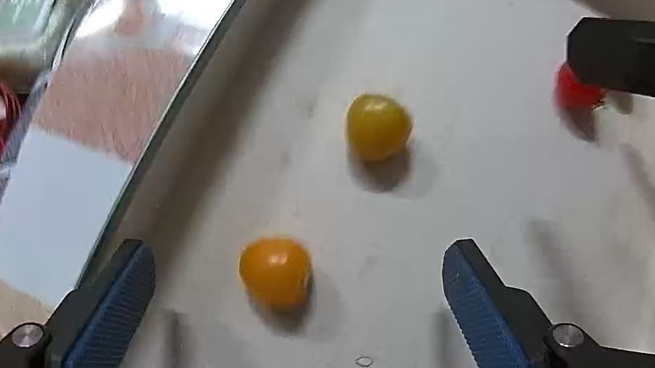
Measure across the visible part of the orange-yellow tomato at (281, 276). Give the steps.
True size ≈ 2.1 cm
Endpoints: (239, 276), (311, 276)
Size in the image = 311 − 239 = 72 px
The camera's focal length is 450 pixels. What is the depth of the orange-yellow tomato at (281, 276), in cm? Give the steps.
Distance from the camera = focal length × true size ÷ size in the image = 450 × 2.1 ÷ 72 = 13.1 cm
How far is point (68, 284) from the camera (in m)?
0.139
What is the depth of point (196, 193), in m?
0.149
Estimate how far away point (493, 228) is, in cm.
14.6
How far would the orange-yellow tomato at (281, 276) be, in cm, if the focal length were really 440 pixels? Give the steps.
Distance from the camera = focal length × true size ÷ size in the image = 440 × 2.1 ÷ 72 = 12.8 cm
